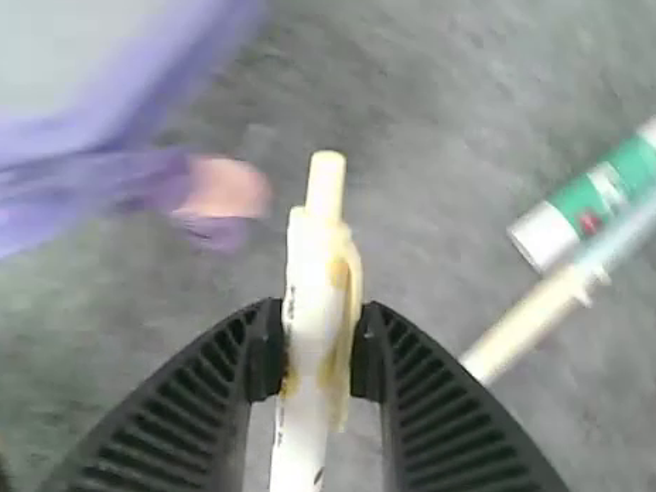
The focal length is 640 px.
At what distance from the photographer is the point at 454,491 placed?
8.6 cm

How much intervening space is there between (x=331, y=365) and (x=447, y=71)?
196 millimetres

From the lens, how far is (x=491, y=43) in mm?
281

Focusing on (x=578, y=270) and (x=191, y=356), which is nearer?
(x=191, y=356)

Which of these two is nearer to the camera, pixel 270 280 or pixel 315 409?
pixel 315 409

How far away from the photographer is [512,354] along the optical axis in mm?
282

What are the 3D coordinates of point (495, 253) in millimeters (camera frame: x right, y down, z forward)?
(76, 4, 285)

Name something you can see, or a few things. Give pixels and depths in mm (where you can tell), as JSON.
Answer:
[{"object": "cream pen", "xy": [313, 289]}, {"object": "green-and-white glue stick", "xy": [605, 191], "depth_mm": 265}, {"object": "pouch", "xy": [38, 89]}]

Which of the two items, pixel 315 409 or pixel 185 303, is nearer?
pixel 315 409

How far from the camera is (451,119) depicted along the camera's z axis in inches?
11.16

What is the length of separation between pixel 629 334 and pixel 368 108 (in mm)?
156

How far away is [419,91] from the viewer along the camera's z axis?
28.4 cm

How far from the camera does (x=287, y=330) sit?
0.404 feet

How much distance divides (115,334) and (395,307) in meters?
0.128

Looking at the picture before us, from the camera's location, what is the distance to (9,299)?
30.2 cm

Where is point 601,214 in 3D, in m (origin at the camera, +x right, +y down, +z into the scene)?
(0.117, -0.014, 0.267)

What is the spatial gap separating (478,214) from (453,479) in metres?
0.210

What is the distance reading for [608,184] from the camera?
26.5 centimetres
